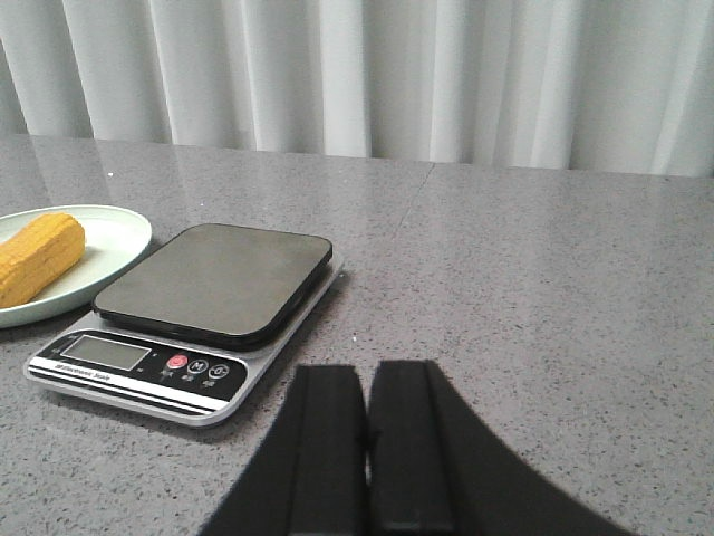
The camera is separated from point (69, 227) by 477 millimeters.
Of point (417, 168) and point (254, 238), the one sitting further away is point (417, 168).
Point (663, 437) has a depth from the camera of 303 millimeters.
The distance between the lens and point (399, 328) is 400 millimeters.
Along the camera's viewing axis, point (287, 478) is 78 millimeters out.
Relative to the camera, point (111, 399) sits at a depth of 315 millimeters.
